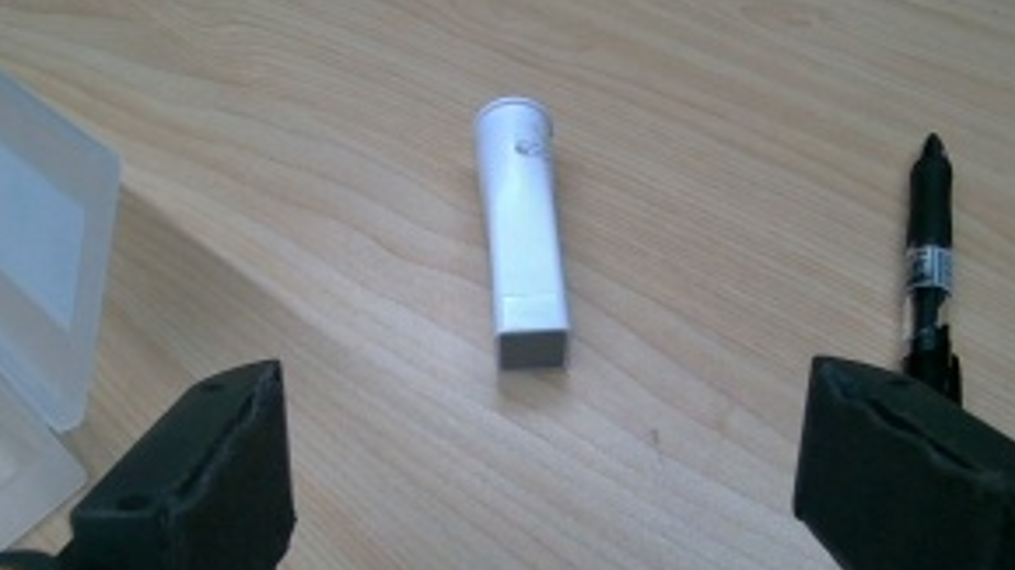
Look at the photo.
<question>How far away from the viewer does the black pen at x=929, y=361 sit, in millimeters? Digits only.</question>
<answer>197</answer>
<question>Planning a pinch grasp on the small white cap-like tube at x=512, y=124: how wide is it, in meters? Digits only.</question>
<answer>0.019</answer>
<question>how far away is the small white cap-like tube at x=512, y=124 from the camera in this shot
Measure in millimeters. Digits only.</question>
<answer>230</answer>
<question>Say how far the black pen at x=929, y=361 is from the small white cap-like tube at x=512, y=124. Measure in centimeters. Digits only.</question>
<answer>13.3</answer>
